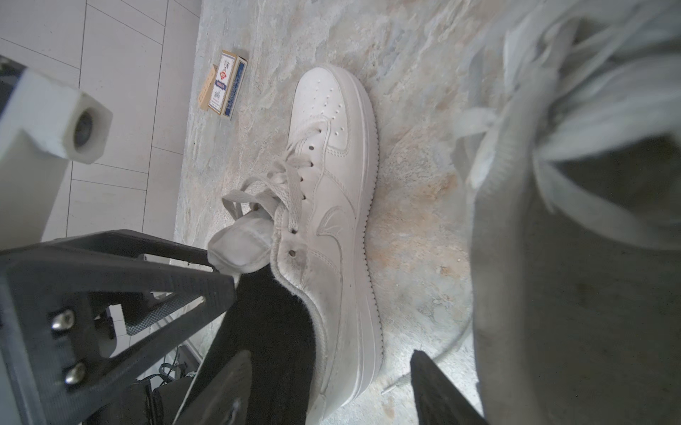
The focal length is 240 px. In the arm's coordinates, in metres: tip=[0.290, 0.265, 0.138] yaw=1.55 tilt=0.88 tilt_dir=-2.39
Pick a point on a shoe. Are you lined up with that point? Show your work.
Shoe: pixel (315, 198)
Going straight down, the gripper lands at: (432, 310)
Offset right in the image ≈ -0.060 m
Offset up in the image ≈ 0.079 m
Image right, in the arm's axes = (cos(yaw), sin(yaw)) = (cos(1.55), sin(1.55)) = (0.021, 1.000)
Image up, in the arm's axes = (-sin(yaw), cos(yaw)) = (-1.000, 0.021)
Move = offset right · image right + offset up · image up = -0.060 · (0.021, 1.000) + 0.079 · (-1.000, 0.021) = (-0.080, -0.058) m
Target = tip + move = (0.290, 0.265) + (-0.080, -0.058) = (0.210, 0.207) m
Distance to move = √((-0.080)² + (-0.058)²) = 0.099 m
Lined up (within 0.02 m)? 0.099 ≥ 0.02, so no
